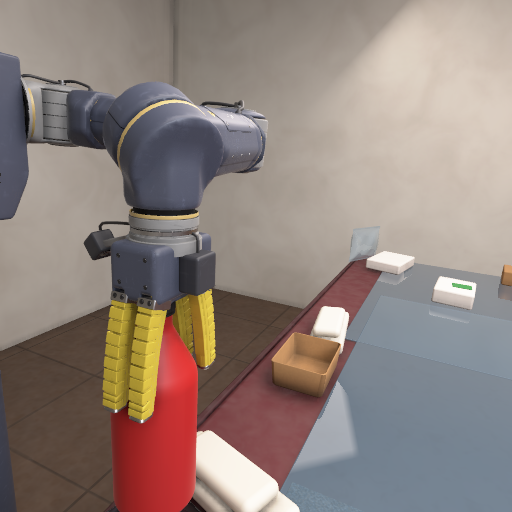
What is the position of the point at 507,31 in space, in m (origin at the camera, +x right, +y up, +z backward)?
(1.461, 1.304, -2.319)

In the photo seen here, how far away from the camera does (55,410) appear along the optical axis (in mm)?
1857

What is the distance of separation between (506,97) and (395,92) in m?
0.641

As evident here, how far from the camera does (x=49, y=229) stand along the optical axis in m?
2.495

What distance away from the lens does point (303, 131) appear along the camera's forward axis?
2.948 metres

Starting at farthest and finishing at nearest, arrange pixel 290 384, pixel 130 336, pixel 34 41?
pixel 34 41
pixel 290 384
pixel 130 336

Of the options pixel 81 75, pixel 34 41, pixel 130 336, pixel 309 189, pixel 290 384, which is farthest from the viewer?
pixel 309 189

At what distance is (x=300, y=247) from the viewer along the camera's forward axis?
314.9cm

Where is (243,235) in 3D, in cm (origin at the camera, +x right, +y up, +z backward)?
(-10.5, 17.2, -334.5)

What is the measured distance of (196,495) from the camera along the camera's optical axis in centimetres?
55.1

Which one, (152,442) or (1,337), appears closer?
(152,442)

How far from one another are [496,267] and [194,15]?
113.33 inches

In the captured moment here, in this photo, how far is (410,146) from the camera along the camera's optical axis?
2.663 meters

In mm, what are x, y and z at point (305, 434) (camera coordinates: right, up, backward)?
(89, -321, -717)

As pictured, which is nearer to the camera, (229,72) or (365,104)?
(365,104)

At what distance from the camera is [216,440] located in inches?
23.86

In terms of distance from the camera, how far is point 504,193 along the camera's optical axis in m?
2.491

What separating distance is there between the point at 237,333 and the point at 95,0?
2335 mm

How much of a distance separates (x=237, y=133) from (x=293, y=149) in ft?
8.726

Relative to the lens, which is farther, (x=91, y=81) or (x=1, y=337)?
(x=91, y=81)

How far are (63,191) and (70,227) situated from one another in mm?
241

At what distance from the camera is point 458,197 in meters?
2.605

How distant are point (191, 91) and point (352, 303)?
8.464 ft
